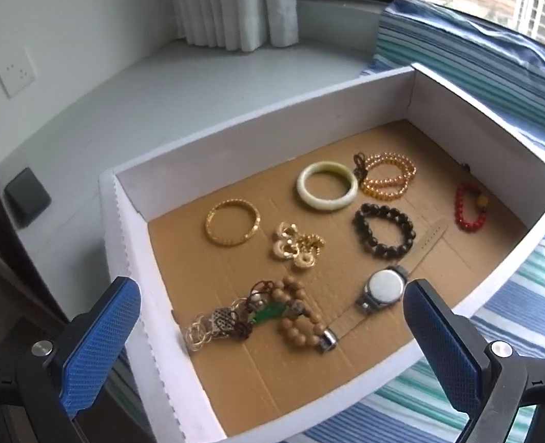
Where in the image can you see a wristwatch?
(383,292)

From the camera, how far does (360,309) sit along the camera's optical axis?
11.68 inches

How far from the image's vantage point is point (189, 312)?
31.6 centimetres

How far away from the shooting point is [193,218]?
1.277 ft

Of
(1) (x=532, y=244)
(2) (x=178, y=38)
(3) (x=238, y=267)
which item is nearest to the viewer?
(1) (x=532, y=244)

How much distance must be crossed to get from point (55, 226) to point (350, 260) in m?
0.427

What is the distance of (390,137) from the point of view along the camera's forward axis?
45.1 cm

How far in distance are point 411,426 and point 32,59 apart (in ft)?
2.999

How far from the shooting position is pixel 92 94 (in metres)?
0.659

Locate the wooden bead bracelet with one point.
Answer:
[296, 318]

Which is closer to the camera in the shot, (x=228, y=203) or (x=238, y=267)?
(x=238, y=267)

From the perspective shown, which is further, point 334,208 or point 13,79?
point 13,79

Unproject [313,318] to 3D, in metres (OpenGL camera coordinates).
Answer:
(0.038, -0.092, -0.288)

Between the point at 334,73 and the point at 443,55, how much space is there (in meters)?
0.242

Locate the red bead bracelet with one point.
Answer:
[471, 206]

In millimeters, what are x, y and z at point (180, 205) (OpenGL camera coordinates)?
(-120, 20, -401)

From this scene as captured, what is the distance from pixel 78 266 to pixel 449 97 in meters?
0.563

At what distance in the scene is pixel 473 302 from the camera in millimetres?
198

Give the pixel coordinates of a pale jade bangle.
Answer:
(328,186)

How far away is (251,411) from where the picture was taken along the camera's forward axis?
251mm

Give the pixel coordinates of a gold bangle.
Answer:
(233,222)

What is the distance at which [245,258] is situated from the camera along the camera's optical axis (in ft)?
1.146

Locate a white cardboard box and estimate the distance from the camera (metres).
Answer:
[493, 275], 0.207 metres
